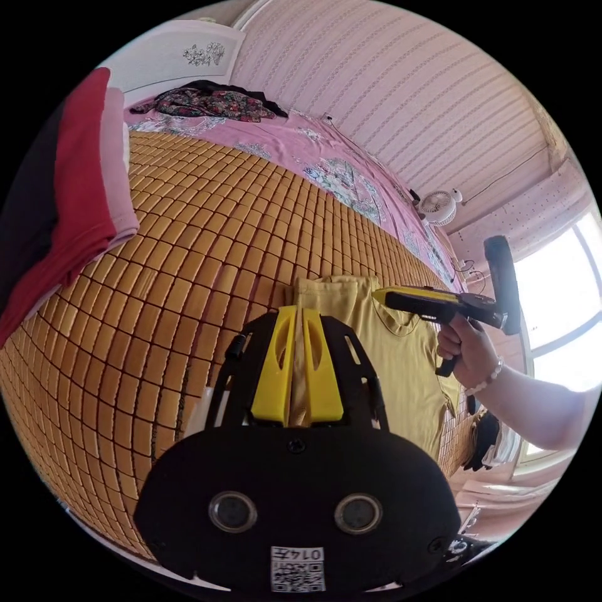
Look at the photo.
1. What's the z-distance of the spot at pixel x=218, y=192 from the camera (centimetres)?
24 centimeters
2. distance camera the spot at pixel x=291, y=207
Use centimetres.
31 centimeters
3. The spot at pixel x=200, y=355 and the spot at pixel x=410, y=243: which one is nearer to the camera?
the spot at pixel x=200, y=355
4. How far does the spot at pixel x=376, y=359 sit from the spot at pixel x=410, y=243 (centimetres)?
50 centimeters
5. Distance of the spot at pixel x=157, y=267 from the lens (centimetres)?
16 centimeters
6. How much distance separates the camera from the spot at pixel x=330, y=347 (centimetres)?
9 centimeters
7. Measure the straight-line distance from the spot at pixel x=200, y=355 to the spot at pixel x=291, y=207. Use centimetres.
29 centimeters
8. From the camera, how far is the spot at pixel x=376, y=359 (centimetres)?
29 centimeters
